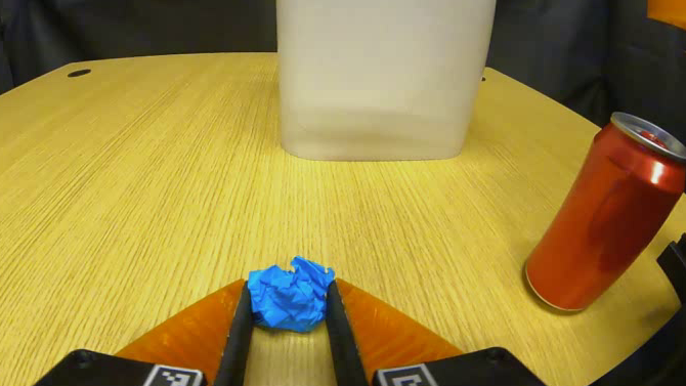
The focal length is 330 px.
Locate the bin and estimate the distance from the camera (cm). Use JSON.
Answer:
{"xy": [384, 9], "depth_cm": 18.9}

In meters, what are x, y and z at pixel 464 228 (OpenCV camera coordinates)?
(0.084, 0.029, 0.214)

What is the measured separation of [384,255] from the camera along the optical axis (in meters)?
0.19

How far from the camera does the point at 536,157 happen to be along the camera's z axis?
316 mm

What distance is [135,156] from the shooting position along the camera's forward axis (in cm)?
24.2

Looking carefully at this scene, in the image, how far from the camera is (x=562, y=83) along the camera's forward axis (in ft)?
2.28

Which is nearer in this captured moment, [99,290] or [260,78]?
[99,290]

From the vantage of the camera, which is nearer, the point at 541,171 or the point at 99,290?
the point at 99,290

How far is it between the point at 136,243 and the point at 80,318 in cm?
6.7

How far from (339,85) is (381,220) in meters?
0.11

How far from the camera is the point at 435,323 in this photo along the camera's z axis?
151mm

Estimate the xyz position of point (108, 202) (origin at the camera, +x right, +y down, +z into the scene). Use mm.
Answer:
(-165, 13, 190)

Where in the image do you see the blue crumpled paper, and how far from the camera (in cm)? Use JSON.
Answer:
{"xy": [290, 294], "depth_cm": 14.0}

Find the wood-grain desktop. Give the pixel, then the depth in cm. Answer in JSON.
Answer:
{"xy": [93, 188], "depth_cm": 19.8}

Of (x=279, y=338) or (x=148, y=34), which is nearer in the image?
(x=279, y=338)

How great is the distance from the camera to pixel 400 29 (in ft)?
0.66

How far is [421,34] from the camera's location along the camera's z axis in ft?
0.67

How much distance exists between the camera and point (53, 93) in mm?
350

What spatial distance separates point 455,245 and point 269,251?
11.5cm

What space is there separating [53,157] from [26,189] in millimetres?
60

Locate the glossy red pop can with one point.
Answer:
(605, 214)
